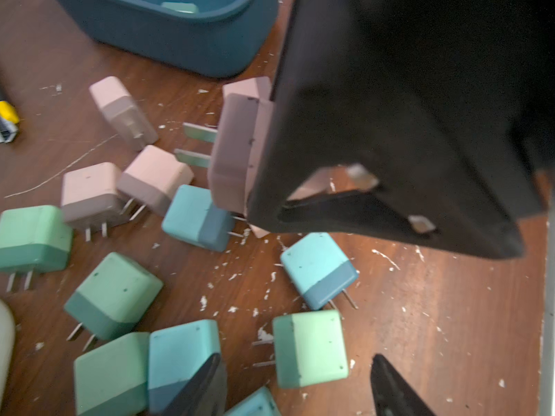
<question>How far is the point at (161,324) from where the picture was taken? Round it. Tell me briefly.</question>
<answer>Estimated at 18 centimetres.</answer>
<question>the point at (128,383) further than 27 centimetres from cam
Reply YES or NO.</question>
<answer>NO</answer>
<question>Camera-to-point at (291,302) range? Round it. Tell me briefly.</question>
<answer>18 centimetres.</answer>
